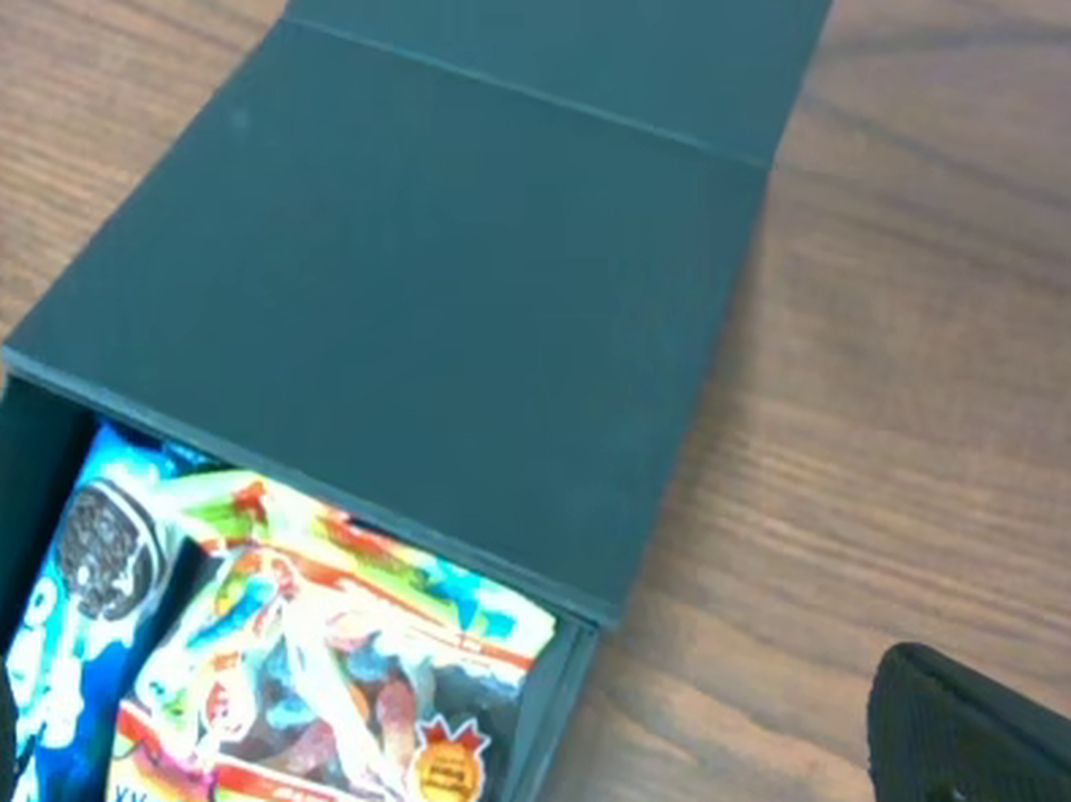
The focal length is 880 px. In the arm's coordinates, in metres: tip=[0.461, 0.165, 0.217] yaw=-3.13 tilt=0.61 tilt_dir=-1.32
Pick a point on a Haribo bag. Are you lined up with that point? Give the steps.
Haribo bag: at (329, 697)
Where the gripper would land if lowered straight down: (525, 600)
Error right in the image: about -0.066 m
Error up in the image: about -0.034 m
Image right, in the arm's axes = (cos(yaw), sin(yaw)) = (cos(-3.13), sin(-3.13)) = (-1.000, -0.012)
Image up, in the arm's axes = (-sin(yaw), cos(yaw)) = (0.012, -1.000)
Move = error right * image right + error up * image up = -0.066 * (-1.000, -0.012) + (-0.034) * (0.012, -1.000) = (0.066, 0.035) m
Target = tip + move = (0.461, 0.165) + (0.066, 0.035) = (0.527, 0.200) m
Length of the move = sqrt(0.066^2 + 0.035^2) = 0.075 m
Lined up (within 0.02 m)? 0.075 >= 0.02, so no
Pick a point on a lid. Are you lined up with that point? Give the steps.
Lid: at (465, 234)
Where the gripper would land if lowered straight down: (525, 600)
Error right in the image: about -0.019 m
Error up in the image: about 0.120 m
Image right, in the arm's axes = (cos(yaw), sin(yaw)) = (cos(-3.13), sin(-3.13)) = (-1.000, -0.012)
Image up, in the arm's axes = (-sin(yaw), cos(yaw)) = (0.012, -1.000)
Move = error right * image right + error up * image up = -0.019 * (-1.000, -0.012) + 0.120 * (0.012, -1.000) = (0.020, -0.120) m
Target = tip + move = (0.461, 0.165) + (0.020, -0.120) = (0.481, 0.045) m
Length of the move = sqrt(0.020^2 + (-0.120)^2) = 0.122 m
Lined up (within 0.02 m)? 0.122 >= 0.02, so no
